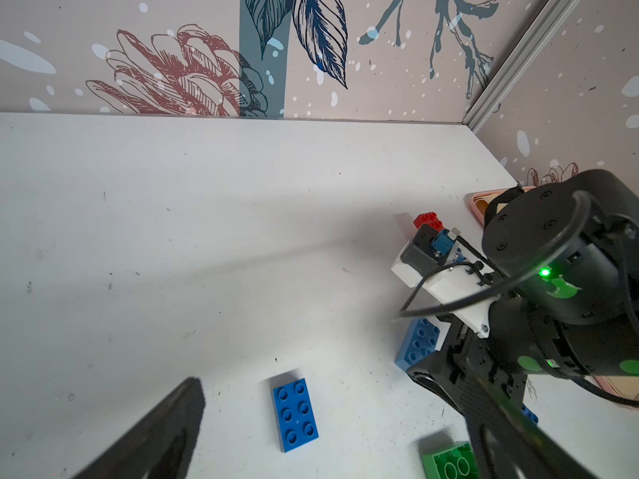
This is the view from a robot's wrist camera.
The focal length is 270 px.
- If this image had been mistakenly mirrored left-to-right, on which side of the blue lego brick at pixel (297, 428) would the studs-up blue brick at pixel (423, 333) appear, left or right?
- left
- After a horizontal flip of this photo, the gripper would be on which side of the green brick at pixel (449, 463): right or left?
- right
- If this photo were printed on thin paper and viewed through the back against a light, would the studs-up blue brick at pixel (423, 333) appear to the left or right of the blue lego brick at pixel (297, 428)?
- left
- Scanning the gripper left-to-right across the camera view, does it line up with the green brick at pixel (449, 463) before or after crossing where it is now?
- after
